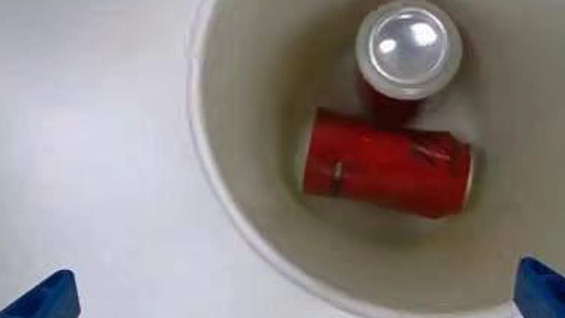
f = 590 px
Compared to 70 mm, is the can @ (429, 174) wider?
no
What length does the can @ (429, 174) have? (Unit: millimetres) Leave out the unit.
117
